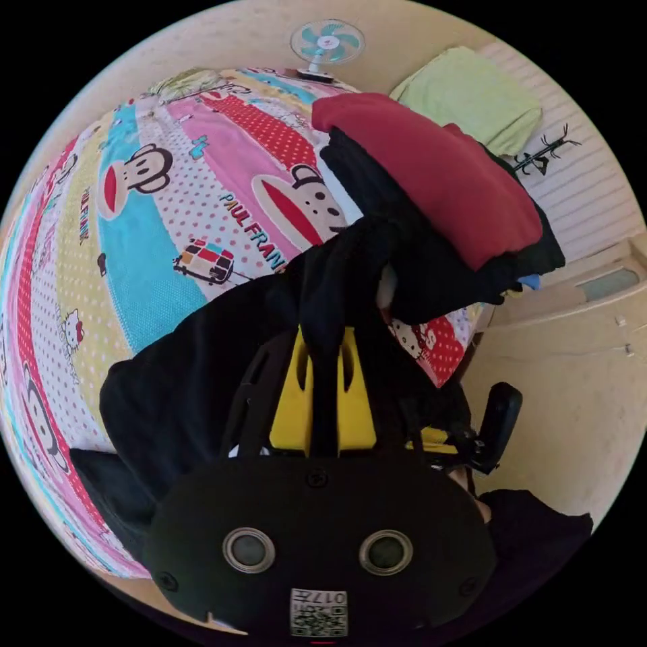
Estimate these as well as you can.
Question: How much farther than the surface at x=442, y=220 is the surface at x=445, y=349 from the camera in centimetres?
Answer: 14.4

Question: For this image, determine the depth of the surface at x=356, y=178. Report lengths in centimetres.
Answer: 22.1

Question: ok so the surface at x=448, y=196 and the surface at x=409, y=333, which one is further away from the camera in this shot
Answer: surface at x=409, y=333

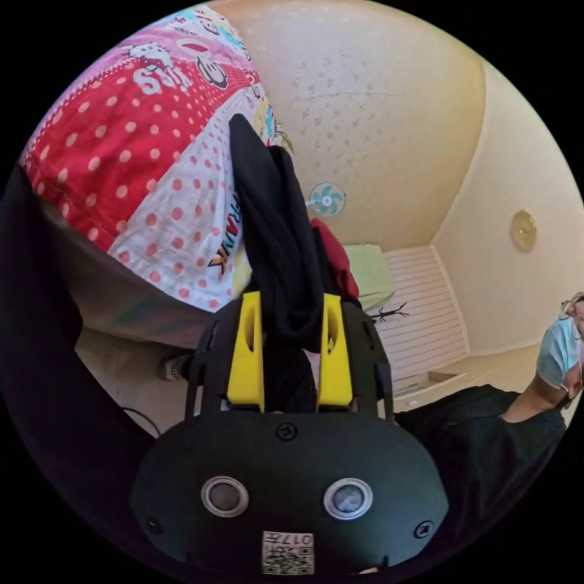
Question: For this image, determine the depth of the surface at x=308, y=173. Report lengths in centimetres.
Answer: 155.0

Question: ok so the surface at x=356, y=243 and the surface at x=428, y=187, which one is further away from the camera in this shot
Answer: surface at x=356, y=243

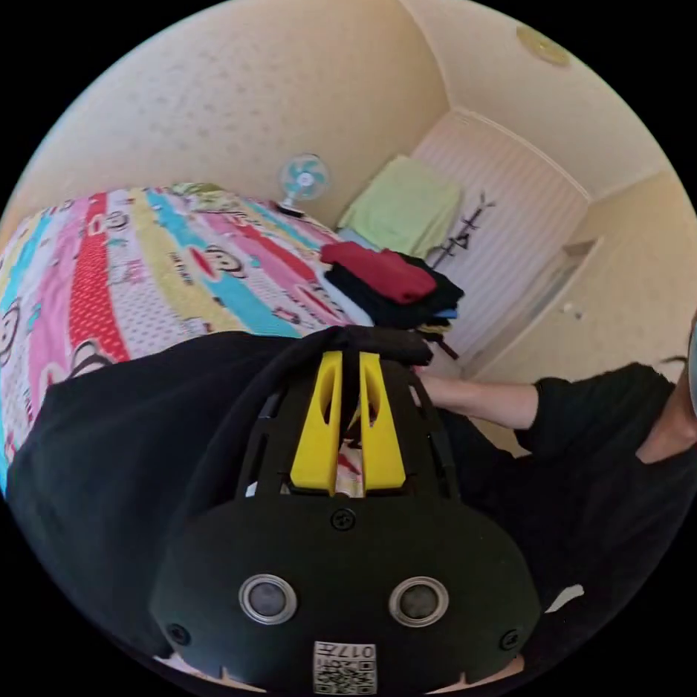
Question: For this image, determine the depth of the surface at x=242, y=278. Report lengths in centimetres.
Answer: 54.4

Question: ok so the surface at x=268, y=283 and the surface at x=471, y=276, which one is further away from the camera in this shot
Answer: surface at x=471, y=276

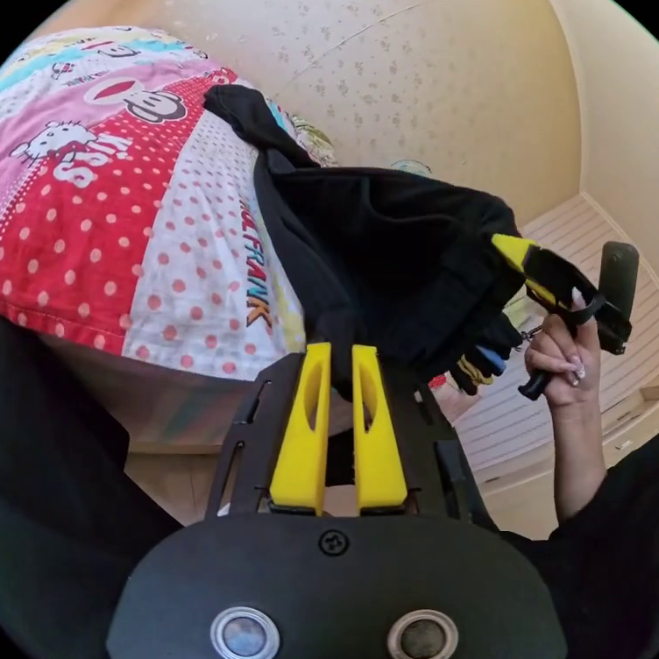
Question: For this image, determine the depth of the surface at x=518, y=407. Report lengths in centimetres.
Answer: 189.0

